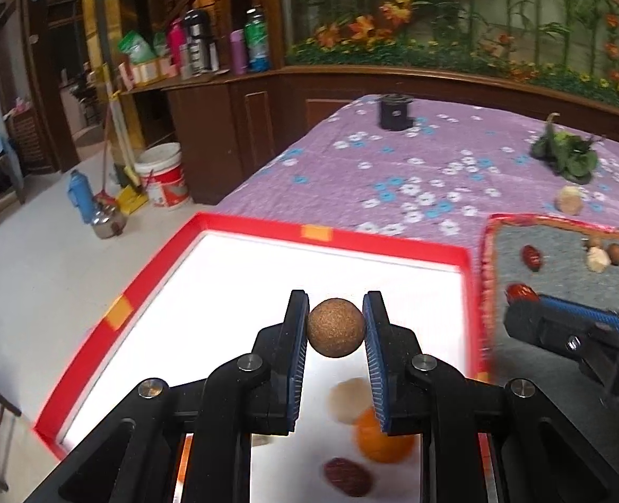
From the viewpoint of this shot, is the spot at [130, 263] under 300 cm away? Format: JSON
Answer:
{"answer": true}
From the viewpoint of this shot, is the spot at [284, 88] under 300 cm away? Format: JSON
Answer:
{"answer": true}
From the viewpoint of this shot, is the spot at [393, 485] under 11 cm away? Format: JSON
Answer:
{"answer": false}
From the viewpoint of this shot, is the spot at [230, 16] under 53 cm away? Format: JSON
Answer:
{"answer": false}
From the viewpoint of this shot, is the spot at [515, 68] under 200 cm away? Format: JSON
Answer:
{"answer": true}
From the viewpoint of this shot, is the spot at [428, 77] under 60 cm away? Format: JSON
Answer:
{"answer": false}
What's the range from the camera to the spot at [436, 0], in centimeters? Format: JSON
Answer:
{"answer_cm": 99.6}
